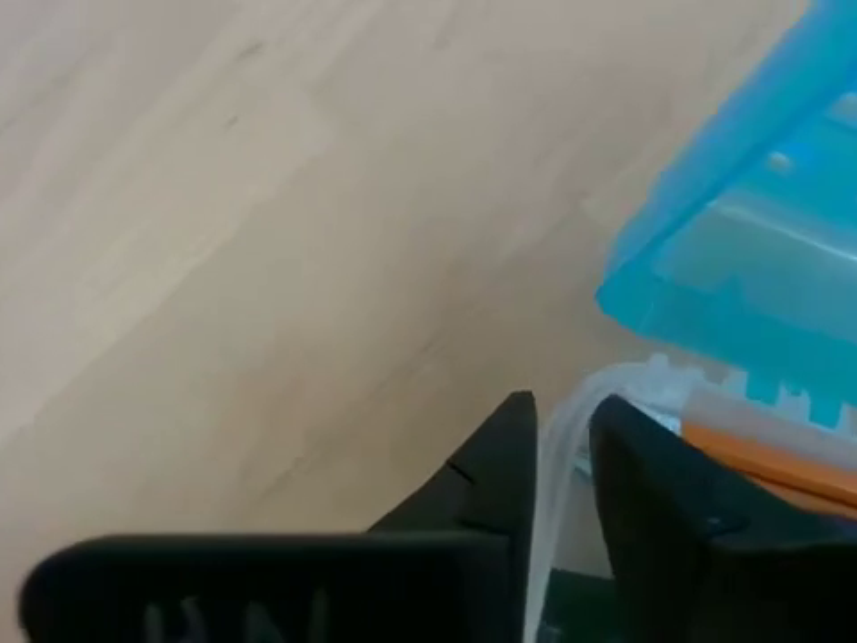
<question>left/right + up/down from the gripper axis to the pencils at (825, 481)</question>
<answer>Adjust 0.063 m to the right and 0.023 m down.</answer>
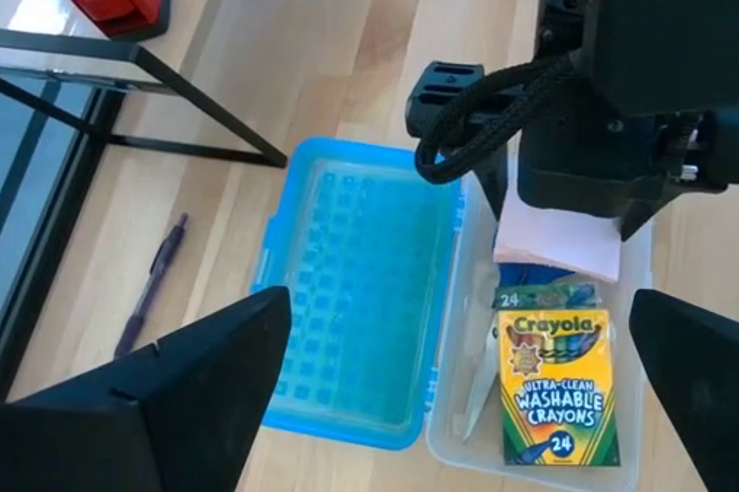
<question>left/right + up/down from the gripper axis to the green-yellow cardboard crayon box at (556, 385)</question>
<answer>Adjust 0.079 m to the right and 0.137 m down.</answer>
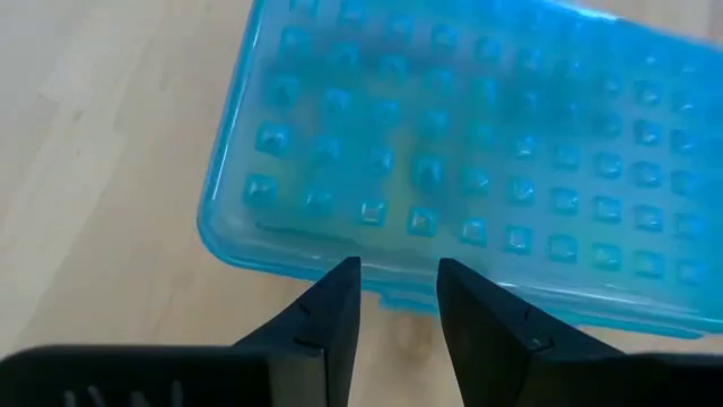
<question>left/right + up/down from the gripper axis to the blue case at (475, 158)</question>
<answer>Adjust 0.033 m to the right and 0.024 m up.</answer>
